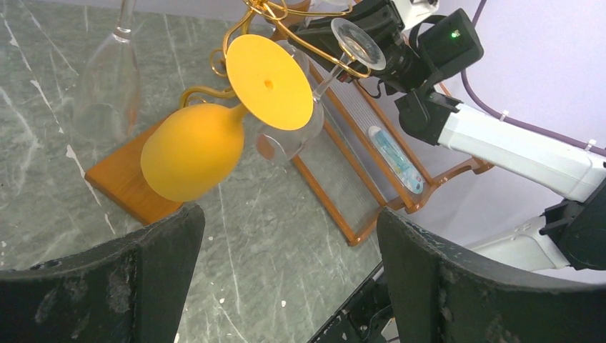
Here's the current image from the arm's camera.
In camera coordinates, pixel x=345, y=78 has a depth of 0.401 m.
The direct distance between pixel x=346, y=205 and pixel x=204, y=49 works out to 0.474 m.
Along the optical axis, pixel x=346, y=205 lies beyond pixel x=407, y=209 by 0.117 m.
From where the picture was taken, pixel x=255, y=300 is about 0.479 m away.
The range from the camera to pixel x=560, y=35 is 0.560 m.
Relative to the camera, pixel x=204, y=49 sits at a depth of 0.681 m.
Pixel x=239, y=134 is at a depth of 0.267 m.
